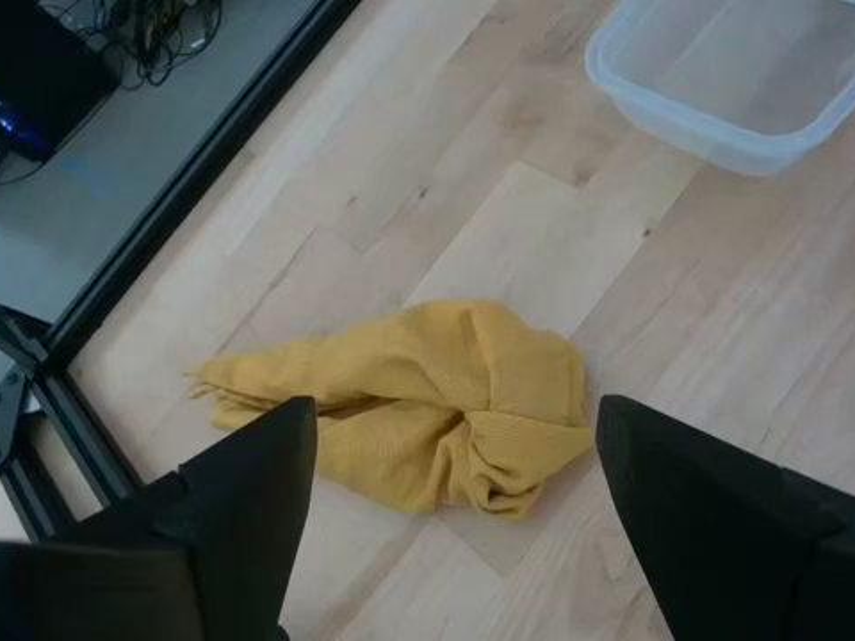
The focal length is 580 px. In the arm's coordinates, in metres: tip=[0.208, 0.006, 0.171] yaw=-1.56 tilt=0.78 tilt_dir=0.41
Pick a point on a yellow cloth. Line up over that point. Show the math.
Yellow cloth: at (446, 389)
Spot straight below the gripper: (575, 494)
Offset right in the picture ~ -0.046 m
Offset up in the picture ~ 0.043 m
Picture right, in the arm's axes = (cos(yaw), sin(yaw)) = (cos(-1.56), sin(-1.56)) = (0.011, -1.000)
Picture up, in the arm's axes = (-sin(yaw), cos(yaw)) = (1.000, 0.011)
Move = offset right * picture right + offset up * picture up = -0.046 * (0.011, -1.000) + 0.043 * (1.000, 0.011) = (0.042, 0.046) m
Target = tip + move = (0.208, 0.006) + (0.042, 0.046) = (0.250, 0.052) m
Length of the move = sqrt(0.042**2 + 0.046**2) = 0.062 m
Lined up before the move (within 0.02 m)? 0.062 >= 0.02, so no
